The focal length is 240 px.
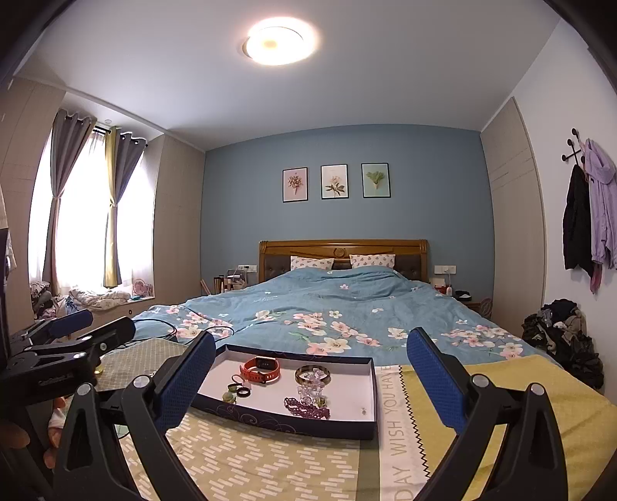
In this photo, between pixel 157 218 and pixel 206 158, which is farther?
pixel 206 158

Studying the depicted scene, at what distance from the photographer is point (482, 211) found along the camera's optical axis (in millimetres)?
2066

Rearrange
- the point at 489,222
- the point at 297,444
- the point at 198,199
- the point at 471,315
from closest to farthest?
1. the point at 297,444
2. the point at 471,315
3. the point at 489,222
4. the point at 198,199

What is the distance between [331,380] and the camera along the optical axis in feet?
1.237

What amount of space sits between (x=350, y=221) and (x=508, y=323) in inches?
79.03

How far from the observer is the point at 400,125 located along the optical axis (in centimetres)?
224.3

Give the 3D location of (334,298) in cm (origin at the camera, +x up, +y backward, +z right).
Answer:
(-18.9, -140.0, 14.4)

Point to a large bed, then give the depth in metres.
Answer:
(339, 308), 1.156 metres

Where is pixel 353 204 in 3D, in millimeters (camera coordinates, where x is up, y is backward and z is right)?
(668, -2439, 467)

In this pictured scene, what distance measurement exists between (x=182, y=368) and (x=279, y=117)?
2.744m

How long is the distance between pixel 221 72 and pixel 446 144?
2.426 metres

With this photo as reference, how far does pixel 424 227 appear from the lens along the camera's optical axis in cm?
226.2

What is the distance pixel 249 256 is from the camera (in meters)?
2.774

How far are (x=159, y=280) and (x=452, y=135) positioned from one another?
3.760m

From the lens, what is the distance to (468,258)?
214.9cm

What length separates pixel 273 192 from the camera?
2664 millimetres

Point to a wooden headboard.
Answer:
[343, 251]

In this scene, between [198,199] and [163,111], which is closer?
[163,111]

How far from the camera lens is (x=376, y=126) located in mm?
2317
